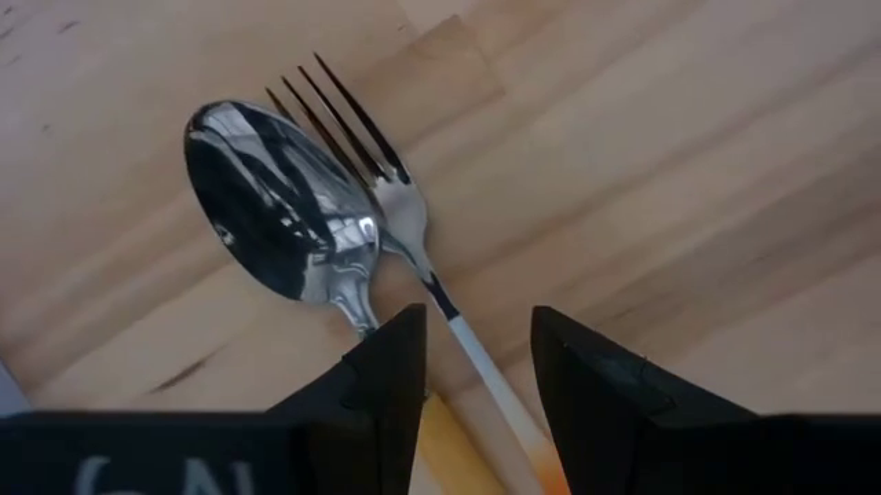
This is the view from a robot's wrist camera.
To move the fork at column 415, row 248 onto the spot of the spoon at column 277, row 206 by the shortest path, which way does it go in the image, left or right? left
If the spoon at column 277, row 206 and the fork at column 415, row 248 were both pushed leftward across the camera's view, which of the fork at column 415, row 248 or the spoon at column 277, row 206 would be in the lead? the spoon
